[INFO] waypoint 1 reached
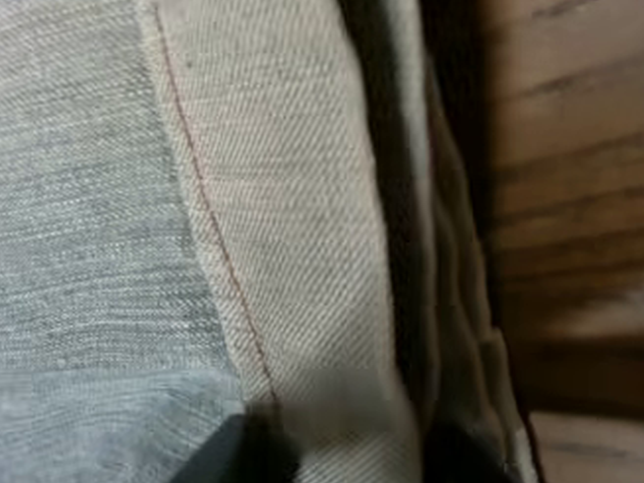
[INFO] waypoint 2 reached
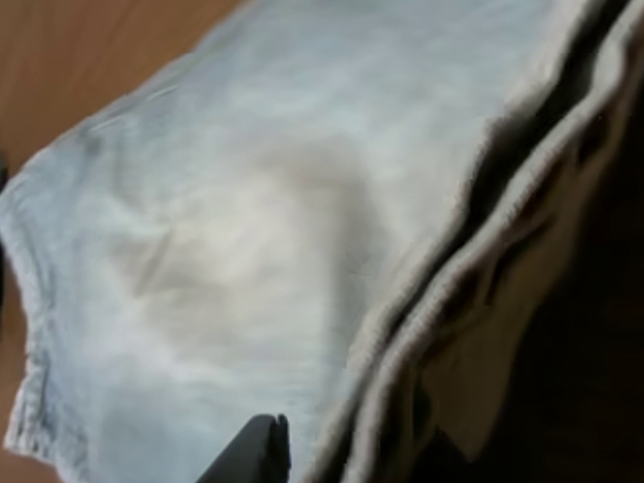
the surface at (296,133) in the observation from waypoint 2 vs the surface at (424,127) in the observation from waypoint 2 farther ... the surface at (296,133) in the observation from waypoint 2
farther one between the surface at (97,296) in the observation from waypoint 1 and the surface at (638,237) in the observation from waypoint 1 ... the surface at (97,296) in the observation from waypoint 1
